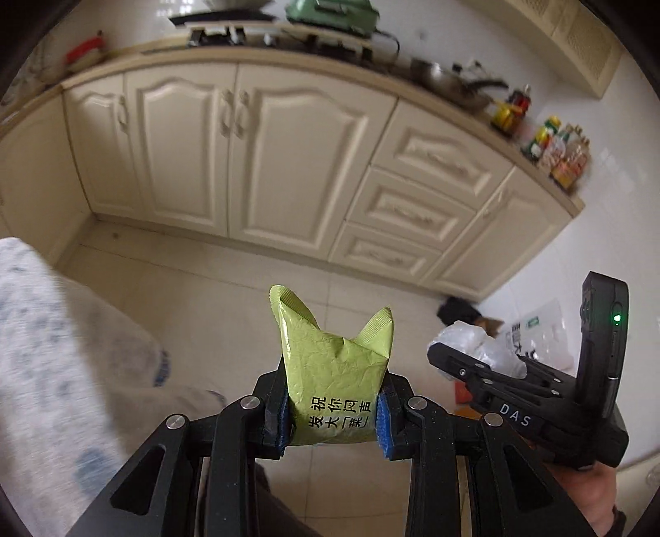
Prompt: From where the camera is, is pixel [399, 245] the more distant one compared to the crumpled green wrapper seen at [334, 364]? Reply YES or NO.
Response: YES

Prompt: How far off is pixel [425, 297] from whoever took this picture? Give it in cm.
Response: approx. 114 cm

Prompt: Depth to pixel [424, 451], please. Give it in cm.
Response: approx. 5 cm

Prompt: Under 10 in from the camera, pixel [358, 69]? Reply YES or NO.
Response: NO

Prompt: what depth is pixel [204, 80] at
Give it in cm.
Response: approx. 44 cm

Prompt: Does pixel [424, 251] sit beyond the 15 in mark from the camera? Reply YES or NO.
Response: YES

